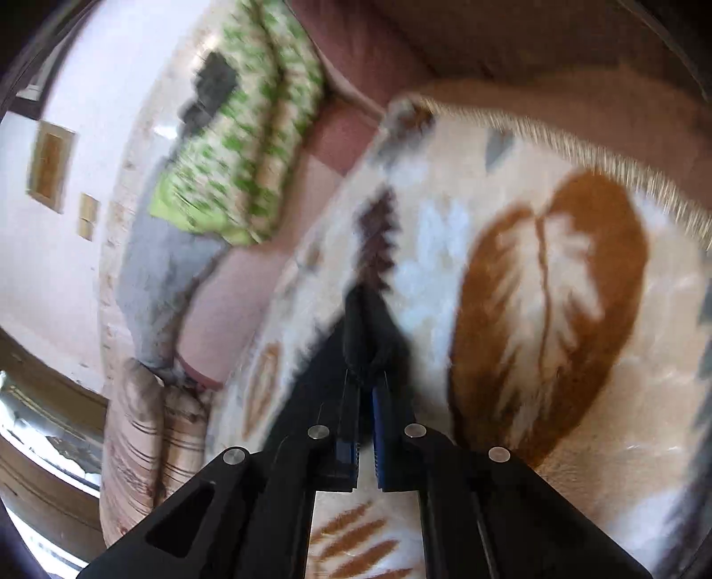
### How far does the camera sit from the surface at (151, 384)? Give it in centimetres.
Roughly 54.5 centimetres

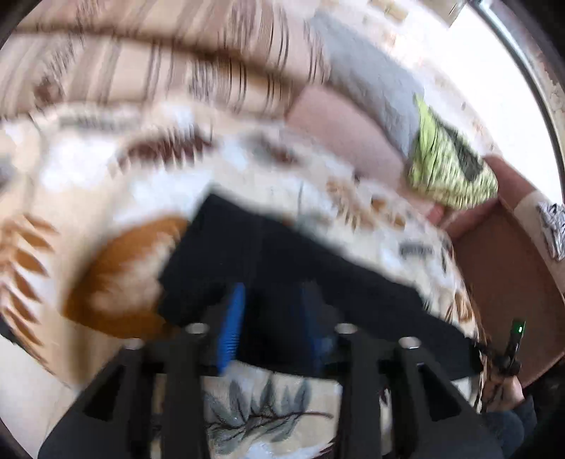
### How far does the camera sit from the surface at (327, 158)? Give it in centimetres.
Roughly 51.1 centimetres

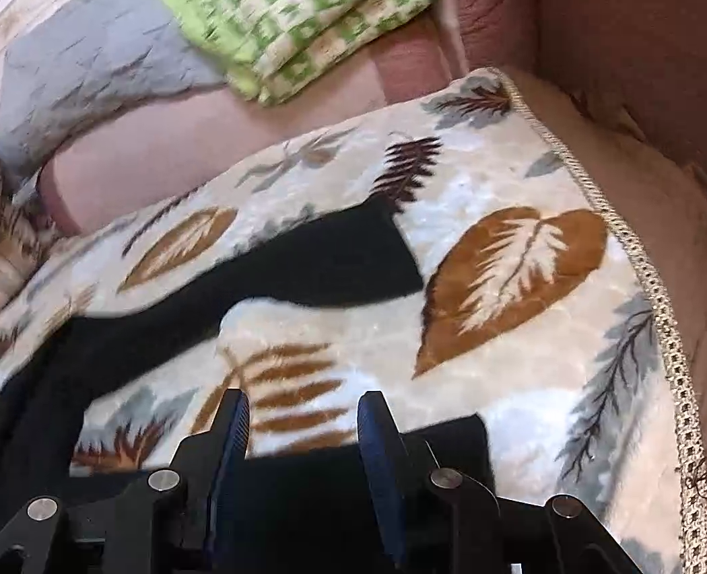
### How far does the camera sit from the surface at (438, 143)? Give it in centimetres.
Roughly 42.6 centimetres

